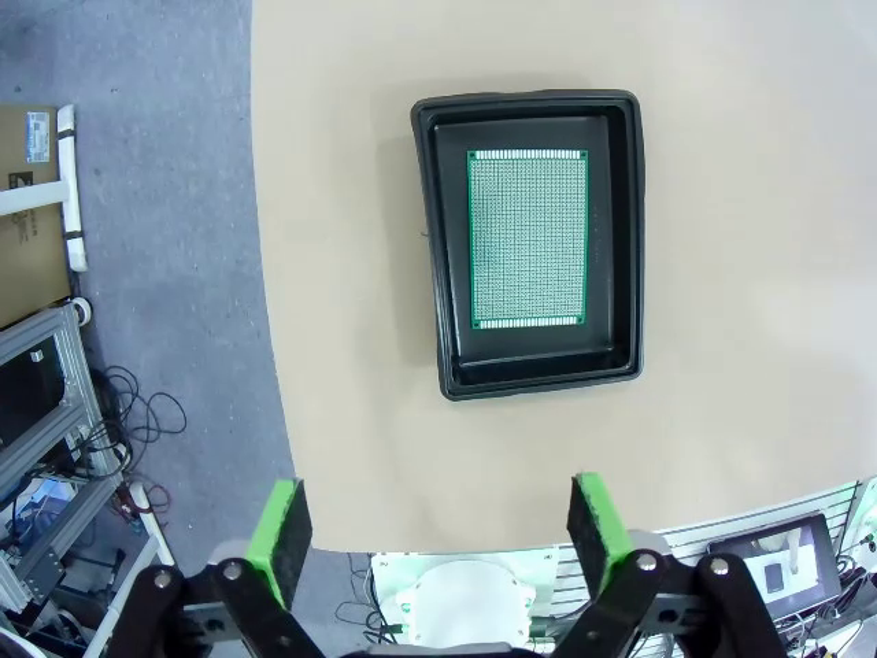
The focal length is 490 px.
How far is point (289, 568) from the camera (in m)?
0.123
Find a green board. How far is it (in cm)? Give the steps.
Position in the image: (528, 192)
Opposite edges: (528, 150), (528, 326)
Size in pixels = 326 - 150 = 176 px
Physical size ≈ 11.9 cm
Depth = focal length * physical size / size in pixels = 490 * 11.9 / 176 = 33.1 cm
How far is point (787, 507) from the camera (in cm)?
59.1
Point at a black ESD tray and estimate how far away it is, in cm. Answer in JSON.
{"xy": [495, 362], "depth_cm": 34.3}
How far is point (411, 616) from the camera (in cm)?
54.9
